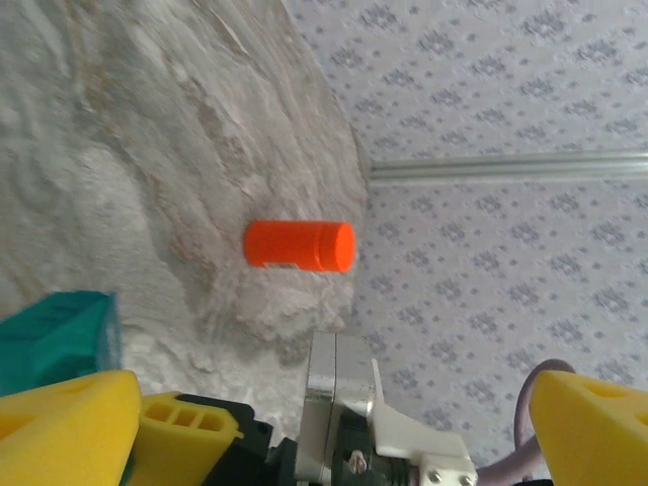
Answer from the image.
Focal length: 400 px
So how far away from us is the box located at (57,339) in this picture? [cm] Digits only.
11.9
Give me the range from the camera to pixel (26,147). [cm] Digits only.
23.0
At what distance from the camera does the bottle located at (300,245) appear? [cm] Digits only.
39.5
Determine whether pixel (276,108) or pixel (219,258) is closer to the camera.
pixel (219,258)
